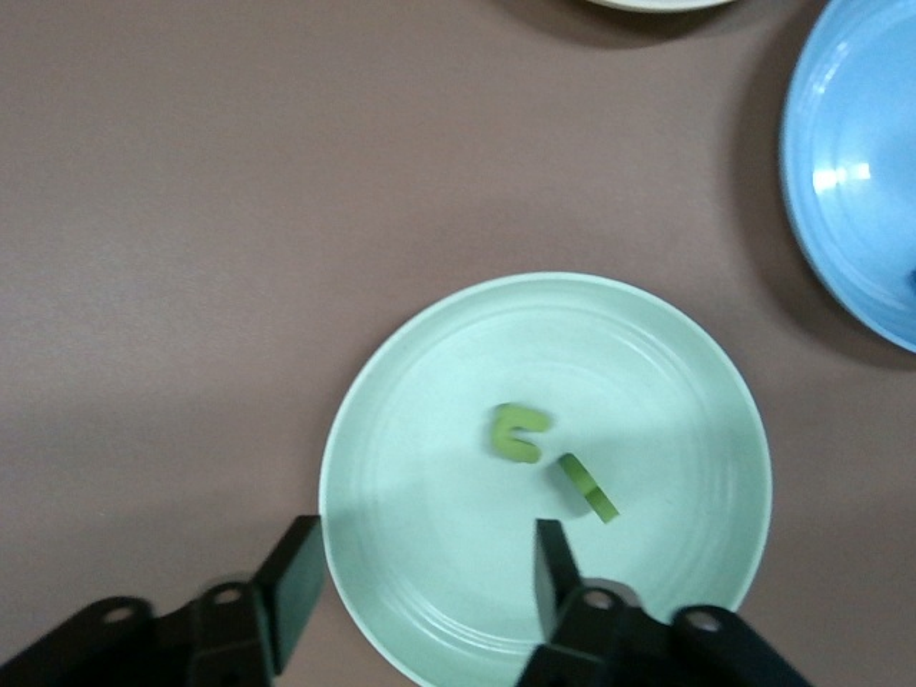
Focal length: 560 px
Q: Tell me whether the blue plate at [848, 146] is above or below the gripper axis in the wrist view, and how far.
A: Up 14.7 centimetres
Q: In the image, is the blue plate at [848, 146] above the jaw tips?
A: Yes
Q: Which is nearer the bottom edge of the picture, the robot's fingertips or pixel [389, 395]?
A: The robot's fingertips
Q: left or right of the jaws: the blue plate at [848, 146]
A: Right
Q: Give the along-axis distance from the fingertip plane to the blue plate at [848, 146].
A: 10.1 centimetres
